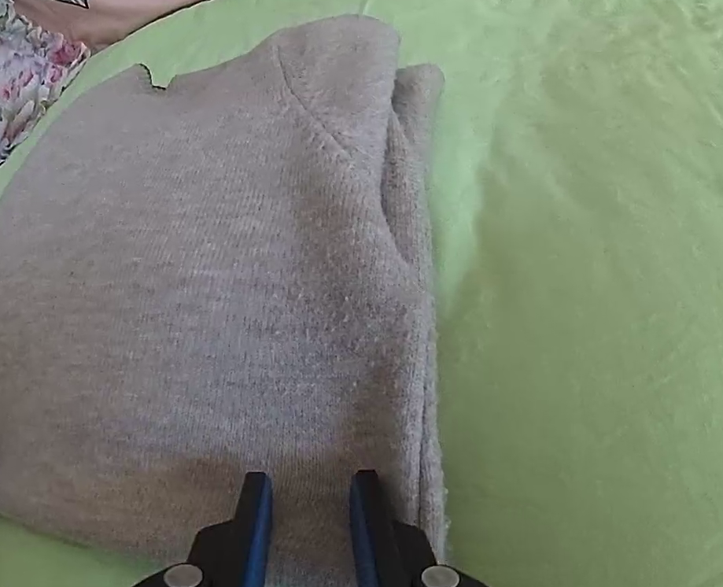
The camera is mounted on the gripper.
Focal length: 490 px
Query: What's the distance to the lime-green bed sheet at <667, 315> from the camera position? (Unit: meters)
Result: 0.126
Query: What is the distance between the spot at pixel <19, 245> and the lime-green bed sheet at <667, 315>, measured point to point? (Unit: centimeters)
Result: 25.1
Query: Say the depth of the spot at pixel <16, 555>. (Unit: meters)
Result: 0.141
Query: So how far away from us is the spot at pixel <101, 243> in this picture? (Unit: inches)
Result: 6.6
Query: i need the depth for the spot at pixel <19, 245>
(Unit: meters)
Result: 0.177
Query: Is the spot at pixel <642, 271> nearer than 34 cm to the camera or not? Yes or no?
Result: yes
